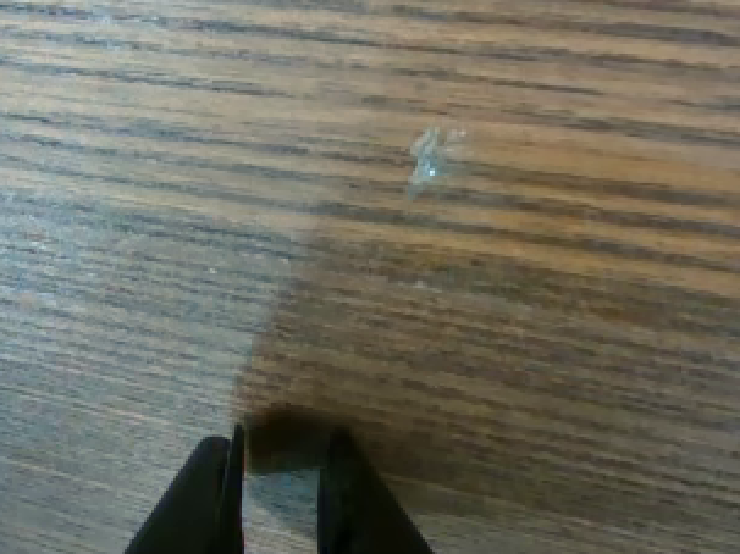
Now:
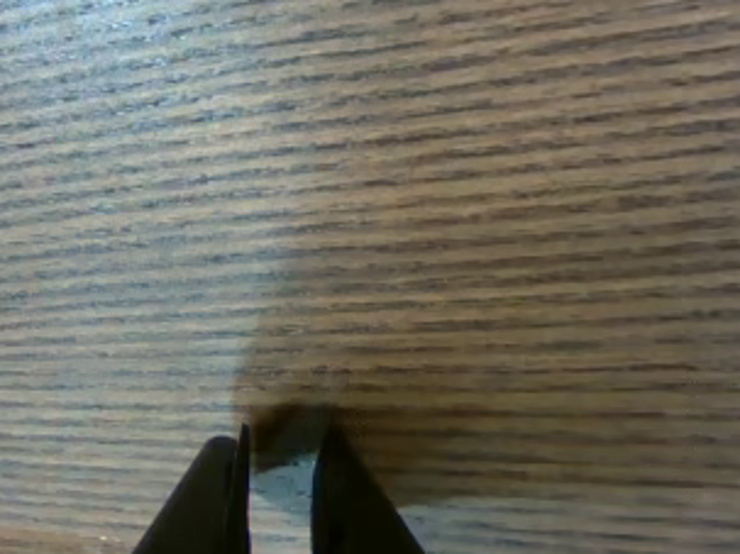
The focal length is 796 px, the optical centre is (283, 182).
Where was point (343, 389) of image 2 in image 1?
moved
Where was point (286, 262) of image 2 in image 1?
moved
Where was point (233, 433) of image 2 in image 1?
on the gripper
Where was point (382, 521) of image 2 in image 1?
on the gripper
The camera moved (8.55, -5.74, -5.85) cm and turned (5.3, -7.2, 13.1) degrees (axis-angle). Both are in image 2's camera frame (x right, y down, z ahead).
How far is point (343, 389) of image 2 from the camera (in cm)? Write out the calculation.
Same point in image 1: it moved, so can't triangulate
Estimated depth ≈ 9.2 cm
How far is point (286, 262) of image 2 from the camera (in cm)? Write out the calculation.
Same point in image 1: it moved, so can't triangulate
Estimated depth ≈ 8.7 cm
